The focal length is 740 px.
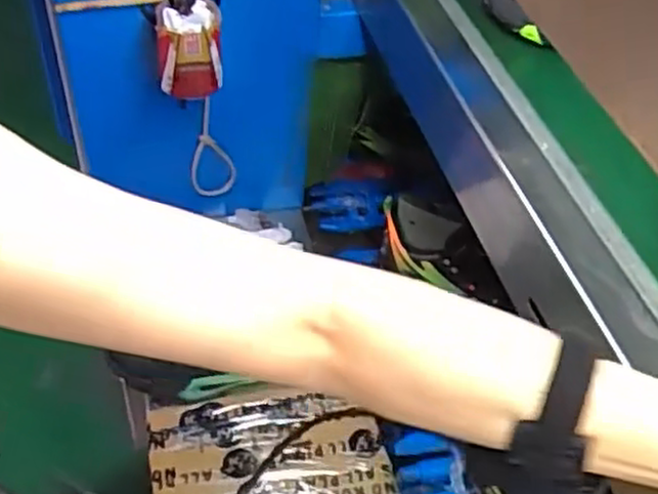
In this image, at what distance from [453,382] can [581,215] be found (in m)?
0.216

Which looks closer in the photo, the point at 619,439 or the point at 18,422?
the point at 619,439

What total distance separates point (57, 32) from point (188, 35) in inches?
6.01

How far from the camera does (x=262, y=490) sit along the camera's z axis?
75.8 centimetres

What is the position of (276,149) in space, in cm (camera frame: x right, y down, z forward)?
(-7.5, -14.1, 106.0)

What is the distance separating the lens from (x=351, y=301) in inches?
14.92

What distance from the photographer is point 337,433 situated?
798 mm

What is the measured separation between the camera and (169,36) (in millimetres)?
718

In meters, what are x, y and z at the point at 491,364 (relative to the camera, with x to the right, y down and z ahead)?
(0.077, 0.056, 0.359)

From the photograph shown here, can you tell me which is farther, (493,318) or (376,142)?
(376,142)

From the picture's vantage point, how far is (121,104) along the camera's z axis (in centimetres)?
87.3

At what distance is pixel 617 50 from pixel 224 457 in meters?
0.543

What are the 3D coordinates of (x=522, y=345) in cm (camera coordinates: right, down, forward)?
(9.3, 4.7, 36.2)

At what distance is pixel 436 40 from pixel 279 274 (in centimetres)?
40.2

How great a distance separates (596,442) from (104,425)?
1201 millimetres

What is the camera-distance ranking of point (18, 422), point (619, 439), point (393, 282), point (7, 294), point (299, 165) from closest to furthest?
1. point (7, 294)
2. point (619, 439)
3. point (393, 282)
4. point (299, 165)
5. point (18, 422)

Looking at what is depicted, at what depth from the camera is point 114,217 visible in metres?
0.335

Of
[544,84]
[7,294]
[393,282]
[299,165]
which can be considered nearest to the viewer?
[7,294]

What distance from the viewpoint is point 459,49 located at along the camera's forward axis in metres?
0.678

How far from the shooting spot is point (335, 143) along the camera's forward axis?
1036mm

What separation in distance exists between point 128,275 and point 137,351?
0.117 feet

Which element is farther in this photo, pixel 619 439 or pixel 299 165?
pixel 299 165

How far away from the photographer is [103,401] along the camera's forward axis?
55.44 inches
